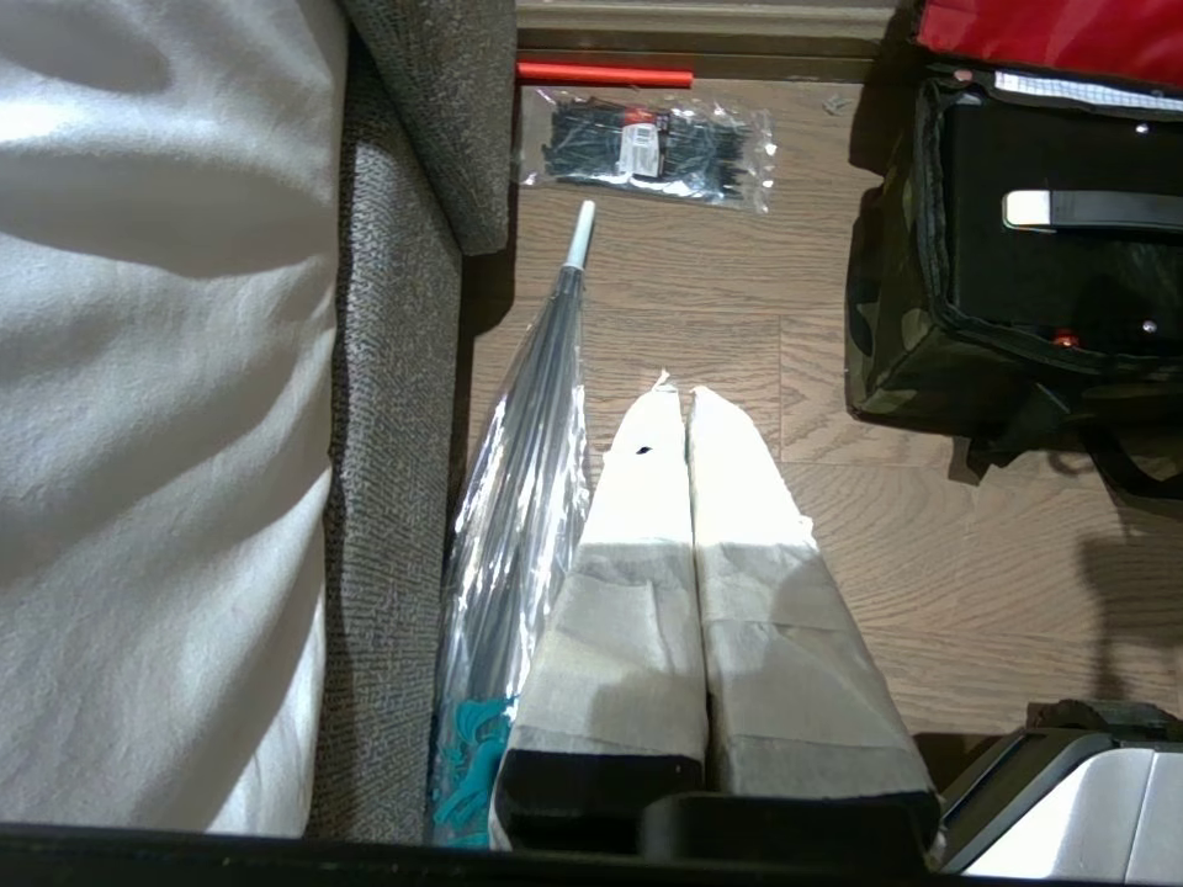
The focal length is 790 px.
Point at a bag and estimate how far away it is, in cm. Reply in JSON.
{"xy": [1094, 328], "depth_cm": 53.6}
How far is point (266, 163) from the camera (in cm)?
26.8
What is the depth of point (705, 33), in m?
0.69
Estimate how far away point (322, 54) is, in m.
0.32
